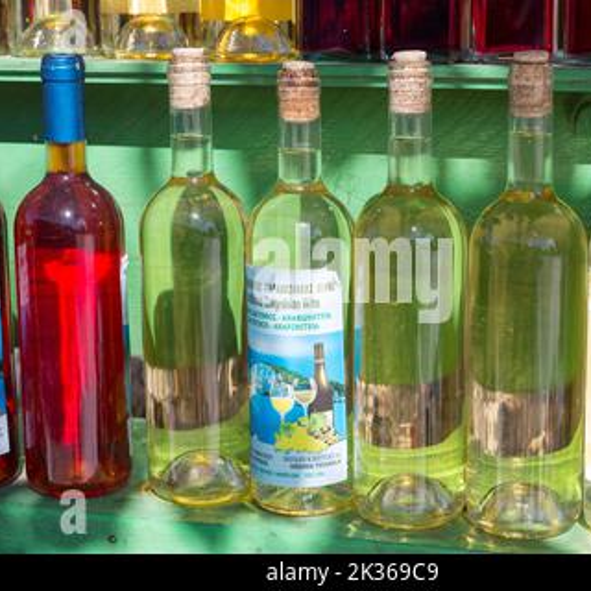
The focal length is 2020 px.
Lengthwise, the bottle with blue label at pixel (298,320) comes in at around 0.9 ft.
Side to side, the width of the bottle with blue label at pixel (298,320) is about 0.2 ft.
Seen from the camera, the bottle with blue label at pixel (298,320) lies at a depth of 4.2 ft.
